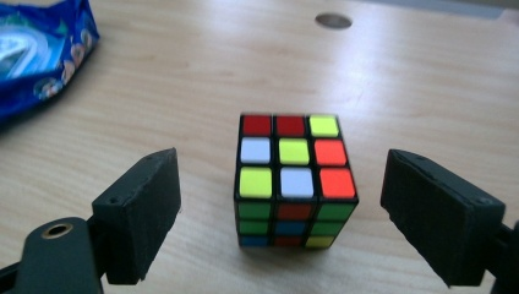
What would you say the width of the colour cube is? Answer in inches. Format: JSON
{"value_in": 2.2}
